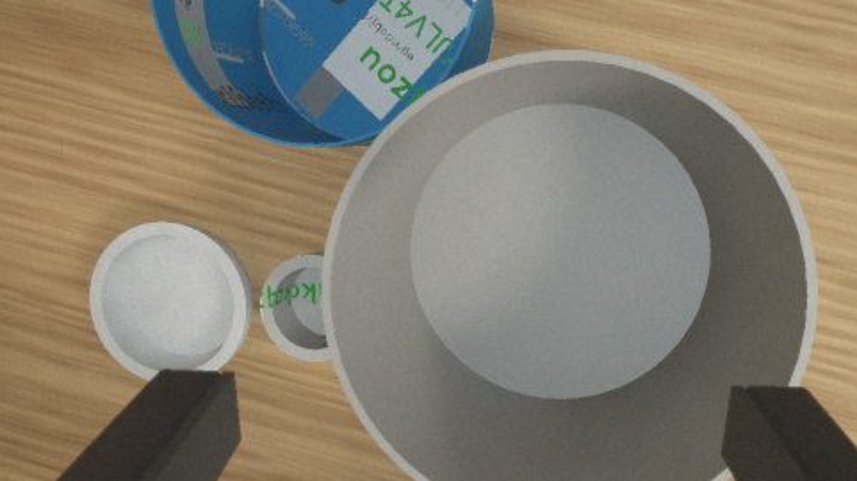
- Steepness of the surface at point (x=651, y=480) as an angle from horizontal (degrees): 89
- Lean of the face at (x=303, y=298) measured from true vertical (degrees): 90
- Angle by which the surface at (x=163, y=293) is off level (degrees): 0
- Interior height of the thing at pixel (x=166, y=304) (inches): 0.5
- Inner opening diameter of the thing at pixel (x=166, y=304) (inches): 2.2
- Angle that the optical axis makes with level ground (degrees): 77
